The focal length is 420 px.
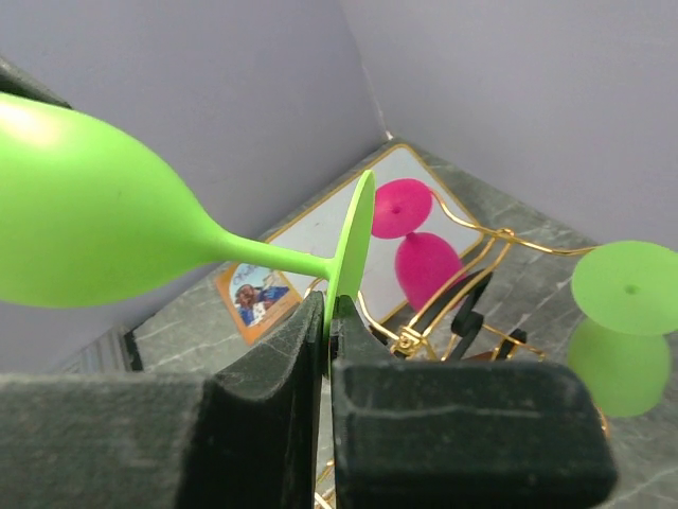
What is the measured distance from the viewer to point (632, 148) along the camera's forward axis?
1.547 feet

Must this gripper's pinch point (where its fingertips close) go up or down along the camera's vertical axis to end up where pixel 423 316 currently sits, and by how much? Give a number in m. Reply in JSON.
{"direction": "down", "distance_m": 0.032}

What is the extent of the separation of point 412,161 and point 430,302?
16.49 inches

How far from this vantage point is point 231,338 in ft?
2.431

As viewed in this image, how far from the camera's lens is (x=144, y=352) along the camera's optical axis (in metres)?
0.793

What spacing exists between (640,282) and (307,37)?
692 mm

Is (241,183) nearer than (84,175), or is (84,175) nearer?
(84,175)

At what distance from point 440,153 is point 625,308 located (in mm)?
606

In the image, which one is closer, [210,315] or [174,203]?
[174,203]

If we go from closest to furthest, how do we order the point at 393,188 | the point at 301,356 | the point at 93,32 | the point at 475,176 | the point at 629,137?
the point at 301,356
the point at 393,188
the point at 629,137
the point at 93,32
the point at 475,176

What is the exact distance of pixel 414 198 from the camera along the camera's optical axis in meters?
0.413

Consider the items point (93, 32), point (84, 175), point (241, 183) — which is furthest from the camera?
point (241, 183)

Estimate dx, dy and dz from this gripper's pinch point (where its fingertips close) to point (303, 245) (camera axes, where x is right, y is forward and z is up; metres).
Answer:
(-0.065, 0.501, 0.026)

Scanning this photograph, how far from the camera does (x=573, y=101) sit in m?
0.496

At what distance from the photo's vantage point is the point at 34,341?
2.589 ft

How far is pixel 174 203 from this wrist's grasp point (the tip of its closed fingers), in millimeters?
69

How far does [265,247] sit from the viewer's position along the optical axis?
0.507 feet

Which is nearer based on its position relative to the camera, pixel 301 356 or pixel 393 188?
pixel 301 356

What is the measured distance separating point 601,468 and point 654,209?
590mm

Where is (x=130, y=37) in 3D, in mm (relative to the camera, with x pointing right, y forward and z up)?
(-326, 622, 322)

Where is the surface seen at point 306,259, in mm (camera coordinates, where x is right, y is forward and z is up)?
(-15, 154, -3)

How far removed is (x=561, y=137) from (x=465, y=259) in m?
0.220

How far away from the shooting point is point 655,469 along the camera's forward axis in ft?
1.427

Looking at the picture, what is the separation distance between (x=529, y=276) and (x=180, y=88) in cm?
63.8

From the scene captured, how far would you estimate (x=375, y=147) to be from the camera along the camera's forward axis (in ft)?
3.230

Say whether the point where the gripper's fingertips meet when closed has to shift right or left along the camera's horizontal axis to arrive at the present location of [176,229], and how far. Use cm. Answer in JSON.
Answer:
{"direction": "left", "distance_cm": 5.8}

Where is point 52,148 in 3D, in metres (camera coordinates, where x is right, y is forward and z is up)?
(-0.098, 0.137, 0.034)
